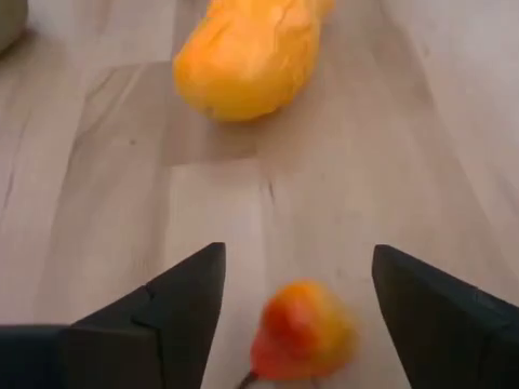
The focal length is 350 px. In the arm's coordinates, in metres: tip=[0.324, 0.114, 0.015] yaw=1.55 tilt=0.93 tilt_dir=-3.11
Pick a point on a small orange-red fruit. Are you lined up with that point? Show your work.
Small orange-red fruit: at (302, 331)
Where the gripper would land if lowered straight down: (306, 286)
Offset right in the image ~ -0.003 m
Offset up in the image ~ -0.022 m
Image right, in the arm's axes = (cos(yaw), sin(yaw)) = (cos(1.55), sin(1.55)) = (0.021, 1.000)
Image up, in the arm's axes = (-sin(yaw), cos(yaw)) = (-1.000, 0.021)
Move = offset right * image right + offset up * image up = -0.003 * (0.021, 1.000) + (-0.022) * (-1.000, 0.021) = (0.022, -0.003) m
New position = tip + move = (0.324, 0.114) + (0.022, -0.003) = (0.346, 0.111) m
Distance to move = sqrt(0.022**2 + (-0.003)**2) = 0.022 m
Lined up (within 0.02 m)? 0.022 >= 0.02, so no
